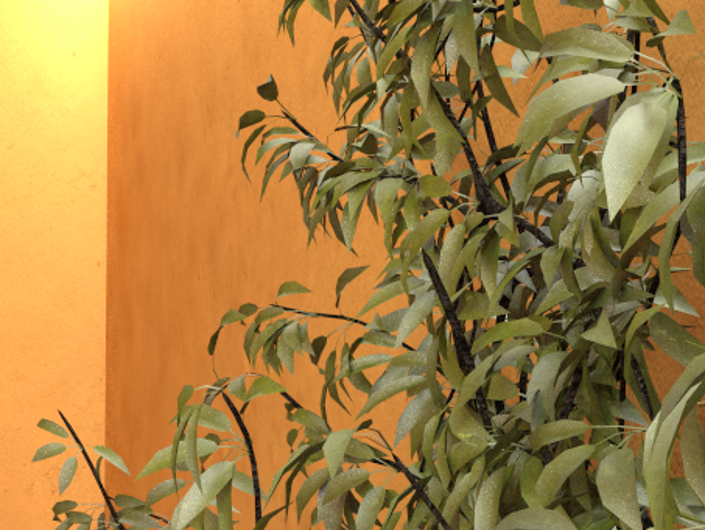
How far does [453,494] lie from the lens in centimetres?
108

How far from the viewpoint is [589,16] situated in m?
1.70

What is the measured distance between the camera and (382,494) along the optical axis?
1438 millimetres

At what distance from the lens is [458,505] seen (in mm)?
1071

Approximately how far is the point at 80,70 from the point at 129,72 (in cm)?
41

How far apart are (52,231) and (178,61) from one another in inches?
46.8

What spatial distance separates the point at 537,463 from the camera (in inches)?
41.1

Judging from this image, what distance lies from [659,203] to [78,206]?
3.88 m

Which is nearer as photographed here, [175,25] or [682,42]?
[682,42]

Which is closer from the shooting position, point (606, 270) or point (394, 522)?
point (606, 270)

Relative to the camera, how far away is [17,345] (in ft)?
15.2

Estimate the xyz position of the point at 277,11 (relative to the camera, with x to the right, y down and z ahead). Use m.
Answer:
(-0.16, -0.53, 2.87)

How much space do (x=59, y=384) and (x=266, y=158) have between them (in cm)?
205

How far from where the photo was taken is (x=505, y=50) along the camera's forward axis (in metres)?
1.90

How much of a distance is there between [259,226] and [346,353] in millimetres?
1303

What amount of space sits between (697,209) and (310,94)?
164 centimetres

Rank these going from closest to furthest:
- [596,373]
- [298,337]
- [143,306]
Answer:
1. [596,373]
2. [298,337]
3. [143,306]

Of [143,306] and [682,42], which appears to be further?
[143,306]

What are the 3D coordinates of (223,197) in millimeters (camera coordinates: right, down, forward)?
(-308, -161, 3277)

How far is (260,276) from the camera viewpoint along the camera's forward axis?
298 cm

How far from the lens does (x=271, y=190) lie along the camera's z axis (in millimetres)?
2909

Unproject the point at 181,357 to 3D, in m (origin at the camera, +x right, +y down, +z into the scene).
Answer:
(-0.46, 0.25, 3.67)

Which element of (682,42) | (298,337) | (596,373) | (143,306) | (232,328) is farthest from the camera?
(143,306)
